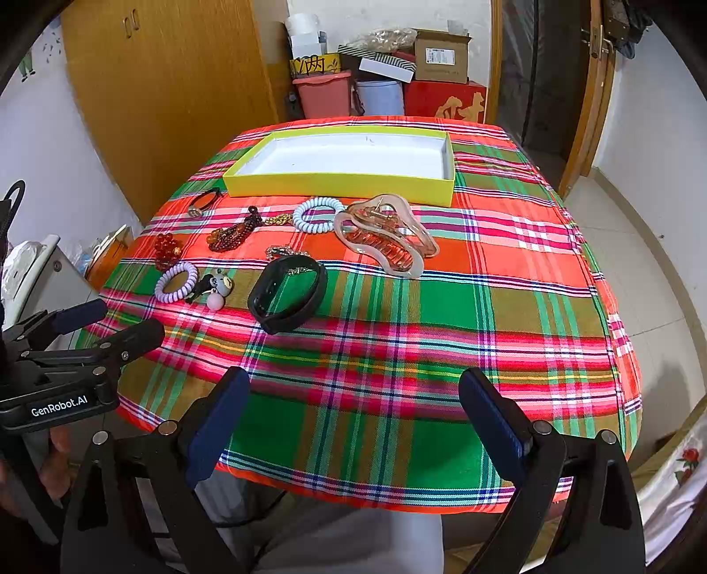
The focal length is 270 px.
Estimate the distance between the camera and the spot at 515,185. 28.3 cm
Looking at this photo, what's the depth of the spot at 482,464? 12.5 cm
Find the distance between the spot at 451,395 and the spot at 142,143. 117.9 cm
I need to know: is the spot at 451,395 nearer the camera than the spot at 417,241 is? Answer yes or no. yes
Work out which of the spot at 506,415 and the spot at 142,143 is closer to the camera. the spot at 506,415
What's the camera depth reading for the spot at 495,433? 7.6 cm
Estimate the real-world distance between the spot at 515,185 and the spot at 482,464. 31.8 cm
